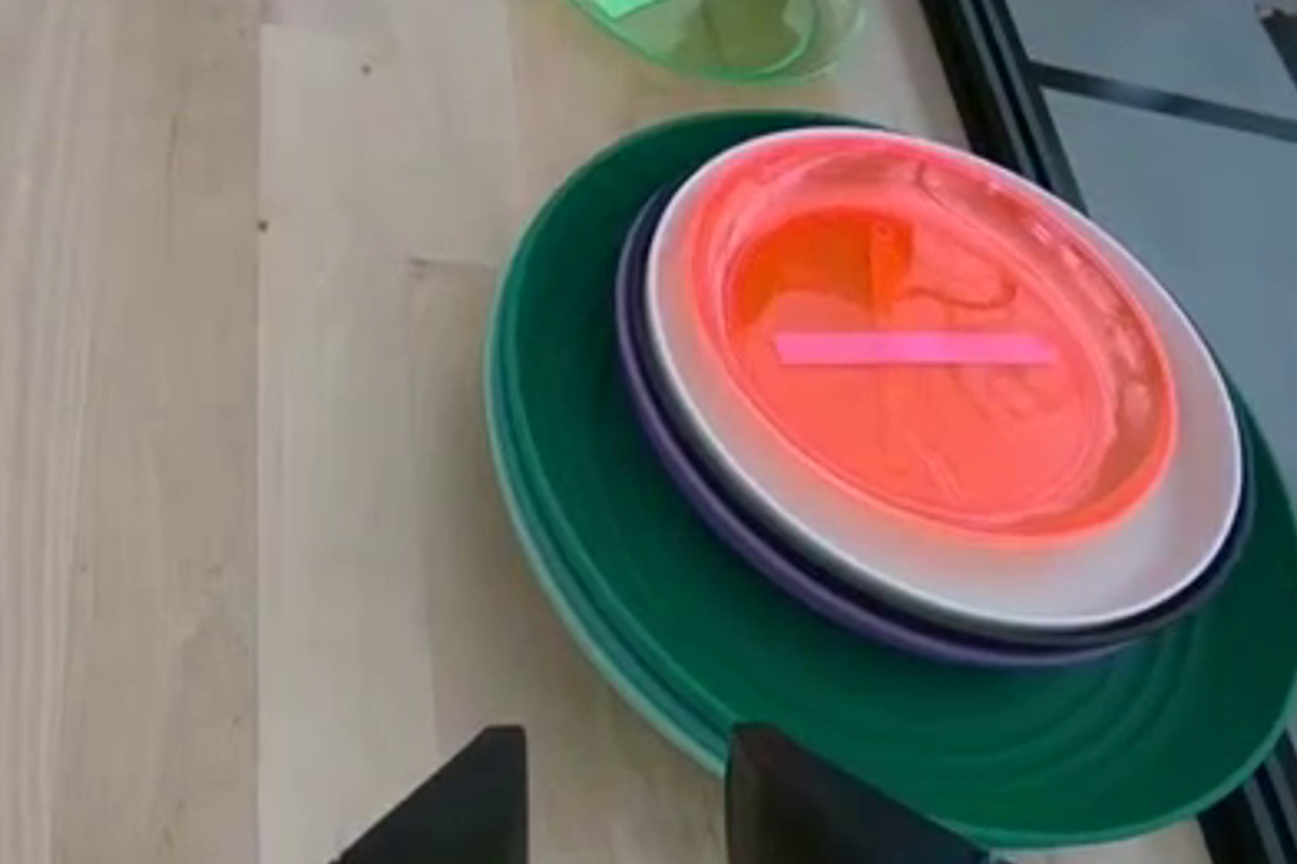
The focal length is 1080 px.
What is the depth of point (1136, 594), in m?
0.284
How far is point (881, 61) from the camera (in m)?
0.480
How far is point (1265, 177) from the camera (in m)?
2.226
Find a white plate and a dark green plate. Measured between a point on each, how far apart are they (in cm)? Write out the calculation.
White plate: pixel (1076, 587), depth ≈ 28.2 cm
Dark green plate: pixel (1076, 756), depth ≈ 28.2 cm
Gap across the image ≈ 4.5 cm
Depth gap = 28.2 - 28.2 = 0.0 cm
Distance = √(gap across the image² + depth gap²) = √(4.5² + 0.0²) = 4.5 cm
